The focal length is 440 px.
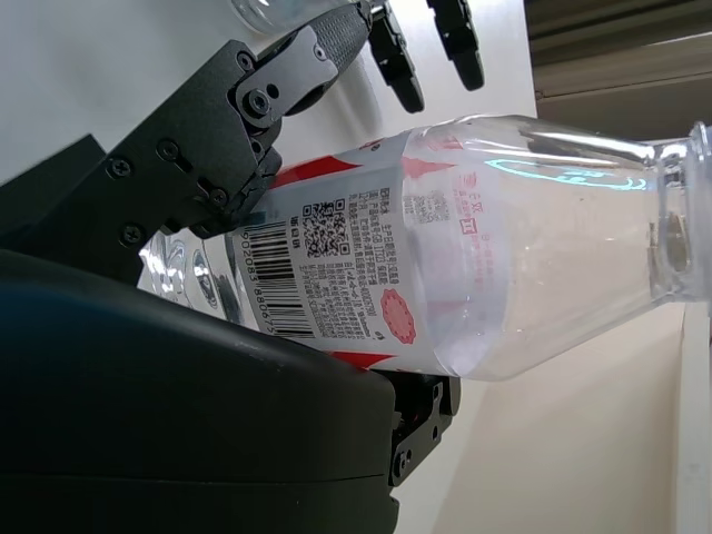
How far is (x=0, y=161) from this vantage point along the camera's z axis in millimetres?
192

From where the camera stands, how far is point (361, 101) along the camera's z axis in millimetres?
390

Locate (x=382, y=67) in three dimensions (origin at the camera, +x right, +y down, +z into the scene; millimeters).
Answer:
(14, -172, 372)

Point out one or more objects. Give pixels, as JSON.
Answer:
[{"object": "bottle", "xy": [445, 256]}]

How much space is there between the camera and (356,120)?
388 millimetres

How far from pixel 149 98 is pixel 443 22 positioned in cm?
23.4

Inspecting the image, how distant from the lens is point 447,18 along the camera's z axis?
1.125 ft

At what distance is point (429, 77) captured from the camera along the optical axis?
1.618 feet

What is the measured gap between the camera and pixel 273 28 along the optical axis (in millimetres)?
292

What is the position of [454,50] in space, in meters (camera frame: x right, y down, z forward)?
(0.074, -0.181, 0.363)

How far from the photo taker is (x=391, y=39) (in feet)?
1.149

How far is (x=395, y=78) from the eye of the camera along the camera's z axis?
37.4cm
